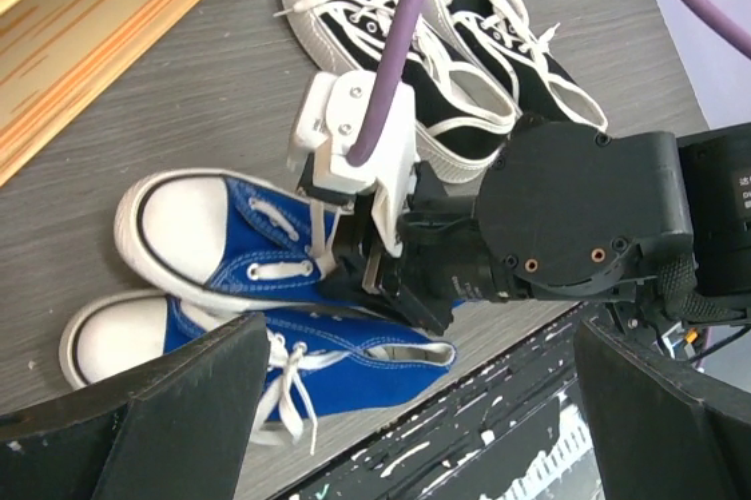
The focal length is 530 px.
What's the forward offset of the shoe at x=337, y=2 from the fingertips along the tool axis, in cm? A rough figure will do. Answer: roughly 36 centimeters
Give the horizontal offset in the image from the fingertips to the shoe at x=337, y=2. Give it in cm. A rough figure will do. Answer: 7 centimeters to the left
